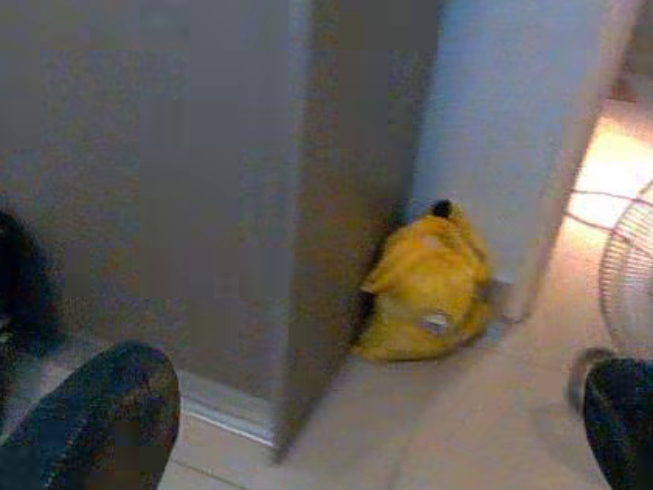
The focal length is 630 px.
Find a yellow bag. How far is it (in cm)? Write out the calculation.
Position in the image: (428, 276)
Edges: (421, 217), (421, 357)
Span in pixels = 357 − 217 = 140 px
Physical span ≈ 25.0 cm
Distance = focal length × physical span ÷ span in pixels = 630 × 25.0 ÷ 140 = 112.5 cm
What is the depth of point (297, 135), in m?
0.720
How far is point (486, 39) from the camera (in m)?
1.022
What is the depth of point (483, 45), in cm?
102.9
